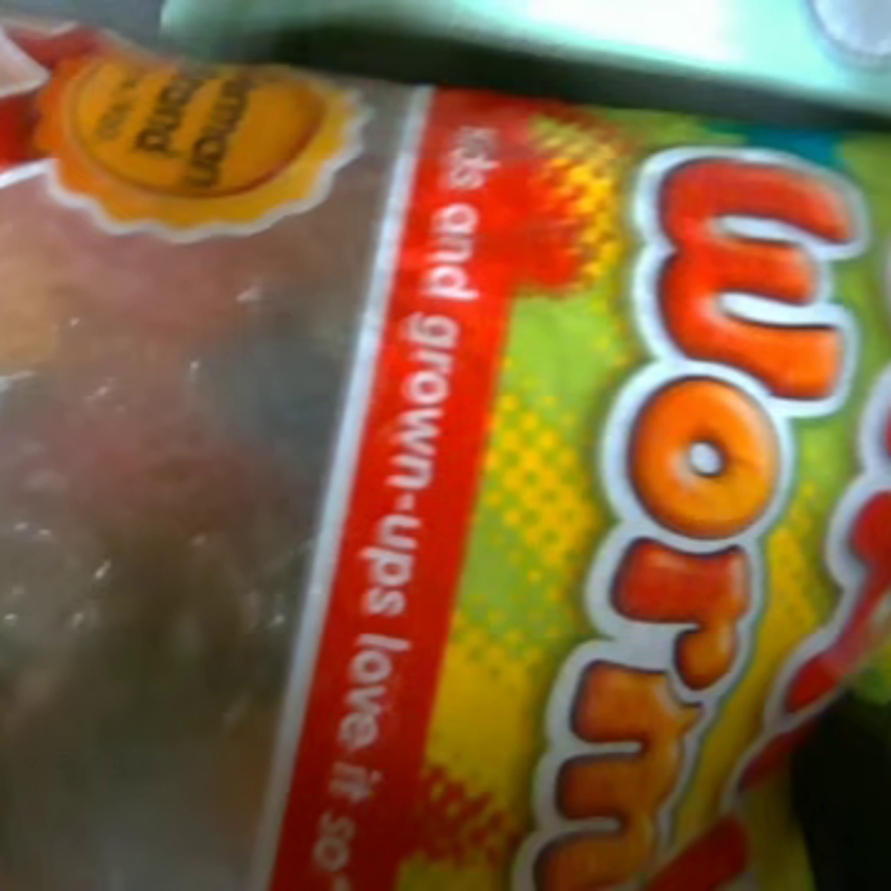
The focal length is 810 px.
Seen from my wrist camera, is the colourful packet at [404, 436] above or below my line, and how far (inches)? -> Up by 1.7 inches
